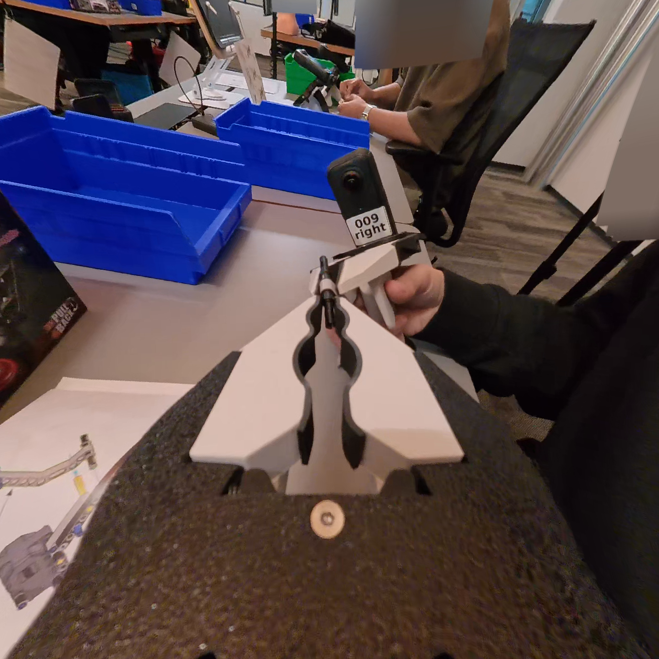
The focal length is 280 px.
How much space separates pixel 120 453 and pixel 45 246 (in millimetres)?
290

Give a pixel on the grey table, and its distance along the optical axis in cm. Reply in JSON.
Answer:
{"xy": [160, 313], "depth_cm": 31.2}

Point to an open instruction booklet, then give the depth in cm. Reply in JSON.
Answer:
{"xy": [71, 446], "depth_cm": 18.9}

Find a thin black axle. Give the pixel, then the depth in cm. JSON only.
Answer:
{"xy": [327, 293], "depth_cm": 14.6}

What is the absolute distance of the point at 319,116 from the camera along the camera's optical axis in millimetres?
624

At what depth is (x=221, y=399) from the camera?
0.08 metres

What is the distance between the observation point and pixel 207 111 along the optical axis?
83.1 centimetres

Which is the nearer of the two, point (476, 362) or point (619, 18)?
point (476, 362)

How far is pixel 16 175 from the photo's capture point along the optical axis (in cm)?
36.6

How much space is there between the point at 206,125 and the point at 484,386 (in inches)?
33.81

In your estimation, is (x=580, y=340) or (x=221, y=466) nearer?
(x=221, y=466)

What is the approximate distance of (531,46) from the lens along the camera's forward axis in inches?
33.59

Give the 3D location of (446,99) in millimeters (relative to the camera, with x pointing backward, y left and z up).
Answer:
(-752, -318, 627)

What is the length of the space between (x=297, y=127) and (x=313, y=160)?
20.1 centimetres

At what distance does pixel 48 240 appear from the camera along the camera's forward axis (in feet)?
1.02

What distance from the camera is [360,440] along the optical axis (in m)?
0.07

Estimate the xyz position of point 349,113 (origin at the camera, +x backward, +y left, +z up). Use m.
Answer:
(-0.877, -0.064, 0.686)

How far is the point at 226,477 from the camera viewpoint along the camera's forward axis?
60 mm

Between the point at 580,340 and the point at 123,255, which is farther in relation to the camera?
the point at 123,255

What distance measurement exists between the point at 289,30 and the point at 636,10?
2.79m
